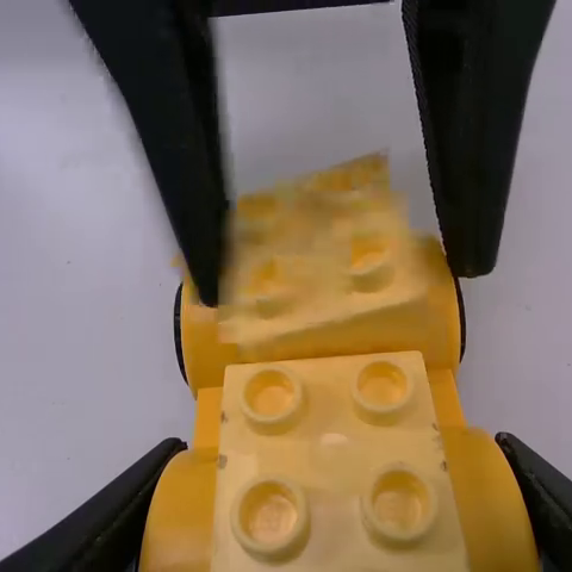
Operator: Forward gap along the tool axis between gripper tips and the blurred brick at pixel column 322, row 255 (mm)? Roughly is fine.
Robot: 6
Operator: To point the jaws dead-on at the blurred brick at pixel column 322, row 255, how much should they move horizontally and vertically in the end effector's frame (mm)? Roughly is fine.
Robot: 3 left and 43 up
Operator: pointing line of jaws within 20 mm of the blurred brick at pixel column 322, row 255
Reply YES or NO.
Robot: NO
